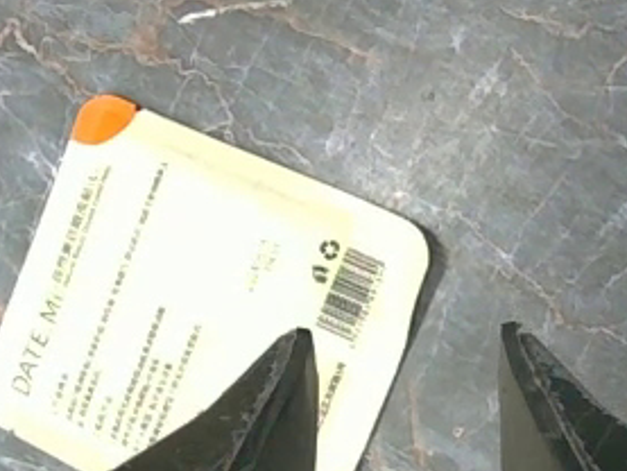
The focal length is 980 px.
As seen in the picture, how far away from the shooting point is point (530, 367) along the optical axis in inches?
4.81

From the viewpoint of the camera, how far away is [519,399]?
0.117 meters

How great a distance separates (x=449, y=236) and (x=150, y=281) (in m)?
0.085

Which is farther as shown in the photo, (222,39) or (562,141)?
(222,39)

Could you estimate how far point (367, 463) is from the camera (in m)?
0.251

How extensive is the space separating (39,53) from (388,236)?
0.122 meters

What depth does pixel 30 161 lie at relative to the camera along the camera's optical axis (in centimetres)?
29.6

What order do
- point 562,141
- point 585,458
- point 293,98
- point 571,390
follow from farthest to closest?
point 293,98 > point 562,141 > point 571,390 > point 585,458

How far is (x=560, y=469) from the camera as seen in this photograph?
8.8cm

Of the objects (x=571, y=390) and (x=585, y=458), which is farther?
(x=571, y=390)

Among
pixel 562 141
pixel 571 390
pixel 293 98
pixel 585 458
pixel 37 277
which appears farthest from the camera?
pixel 37 277

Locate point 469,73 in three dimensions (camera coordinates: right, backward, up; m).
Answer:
(0.040, -0.245, 0.041)

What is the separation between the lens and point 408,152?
0.822 feet

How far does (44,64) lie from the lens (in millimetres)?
296

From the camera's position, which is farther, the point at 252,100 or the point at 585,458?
the point at 252,100

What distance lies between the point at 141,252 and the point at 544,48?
122 mm

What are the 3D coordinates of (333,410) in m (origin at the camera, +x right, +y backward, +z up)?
(0.006, -0.253, -0.045)

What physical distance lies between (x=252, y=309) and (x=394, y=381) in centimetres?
4.3

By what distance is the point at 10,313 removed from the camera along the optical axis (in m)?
0.294

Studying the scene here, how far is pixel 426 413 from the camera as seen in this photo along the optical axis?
245 millimetres

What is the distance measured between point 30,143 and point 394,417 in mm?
135

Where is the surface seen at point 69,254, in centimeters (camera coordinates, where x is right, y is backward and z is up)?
(-6.8, -28.6, -0.6)

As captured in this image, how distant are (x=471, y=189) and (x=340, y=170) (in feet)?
0.117
